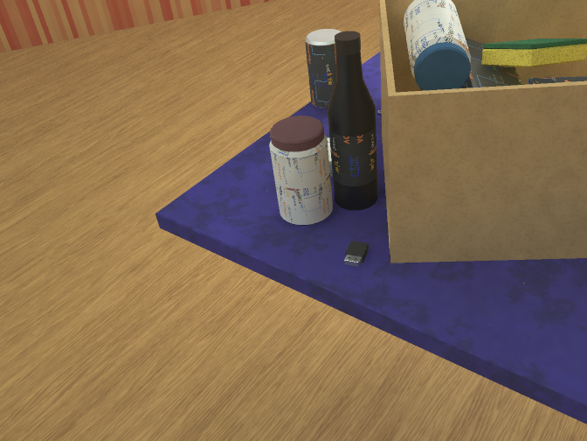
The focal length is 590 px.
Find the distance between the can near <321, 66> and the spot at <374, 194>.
29.9 centimeters
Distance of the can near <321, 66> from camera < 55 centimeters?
No
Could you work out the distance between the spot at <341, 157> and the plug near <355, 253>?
12.7 centimeters
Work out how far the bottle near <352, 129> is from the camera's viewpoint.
72.1 centimeters
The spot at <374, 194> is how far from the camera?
79.6 centimeters
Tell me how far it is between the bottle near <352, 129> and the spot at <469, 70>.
15.1 centimeters
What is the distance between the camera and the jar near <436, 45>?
66.7 centimeters
